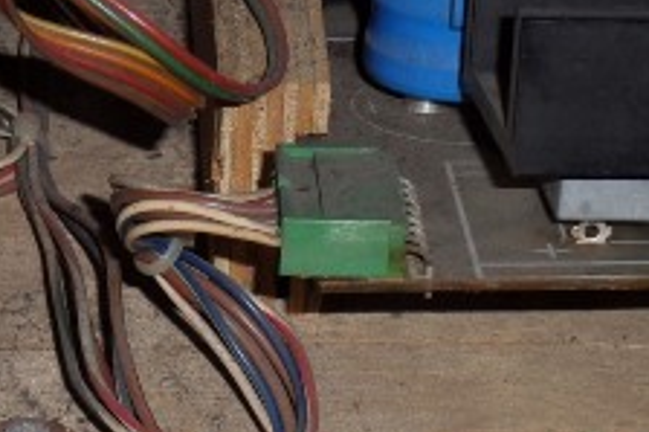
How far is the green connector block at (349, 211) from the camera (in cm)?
59.2
